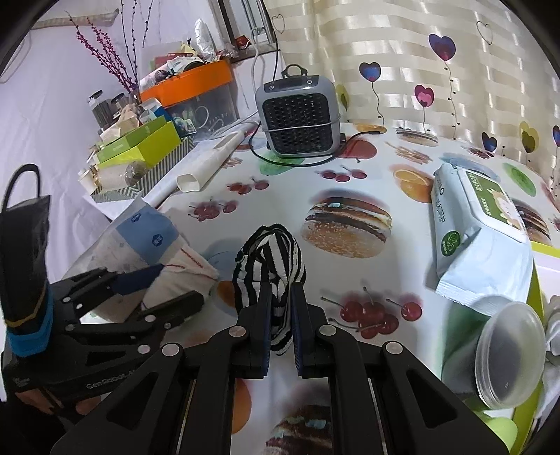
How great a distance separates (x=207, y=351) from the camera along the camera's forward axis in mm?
63

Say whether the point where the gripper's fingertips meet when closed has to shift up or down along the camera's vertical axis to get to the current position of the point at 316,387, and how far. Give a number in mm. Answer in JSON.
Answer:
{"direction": "down", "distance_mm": 73}

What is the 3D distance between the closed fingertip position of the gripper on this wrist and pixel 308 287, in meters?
0.060

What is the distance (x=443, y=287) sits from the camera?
12.0 cm

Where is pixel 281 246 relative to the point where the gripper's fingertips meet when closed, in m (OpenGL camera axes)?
(0.001, 0.029, -0.003)

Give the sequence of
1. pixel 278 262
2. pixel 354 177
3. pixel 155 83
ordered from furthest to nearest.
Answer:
1. pixel 155 83
2. pixel 354 177
3. pixel 278 262

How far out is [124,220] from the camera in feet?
0.640

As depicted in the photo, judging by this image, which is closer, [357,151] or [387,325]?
[387,325]

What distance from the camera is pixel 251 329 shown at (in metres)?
0.078

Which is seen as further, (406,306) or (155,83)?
(155,83)

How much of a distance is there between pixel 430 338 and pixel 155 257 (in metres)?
0.275

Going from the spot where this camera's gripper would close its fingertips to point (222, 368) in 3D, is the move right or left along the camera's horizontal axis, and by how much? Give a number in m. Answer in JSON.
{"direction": "left", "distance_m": 0.019}

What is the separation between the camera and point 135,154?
401 mm

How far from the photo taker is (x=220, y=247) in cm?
23.9

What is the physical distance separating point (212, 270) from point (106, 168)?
18.03 inches

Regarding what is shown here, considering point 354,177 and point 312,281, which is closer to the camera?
point 312,281

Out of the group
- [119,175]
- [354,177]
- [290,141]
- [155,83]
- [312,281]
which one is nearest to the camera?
[312,281]

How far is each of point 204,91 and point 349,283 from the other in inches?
22.63

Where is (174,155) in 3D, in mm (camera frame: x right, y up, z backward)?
(-264, 201, -474)

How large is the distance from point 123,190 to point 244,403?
1.610ft

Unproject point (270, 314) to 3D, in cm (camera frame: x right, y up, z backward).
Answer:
(-0.4, -3.5, -9.0)

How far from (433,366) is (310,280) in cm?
13.2

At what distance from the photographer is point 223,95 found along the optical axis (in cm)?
54.2

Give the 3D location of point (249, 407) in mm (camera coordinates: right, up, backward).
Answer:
(-22, -128, -121)

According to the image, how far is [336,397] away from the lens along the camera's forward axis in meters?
0.045

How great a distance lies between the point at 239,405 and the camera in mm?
123

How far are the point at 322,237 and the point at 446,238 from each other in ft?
0.406
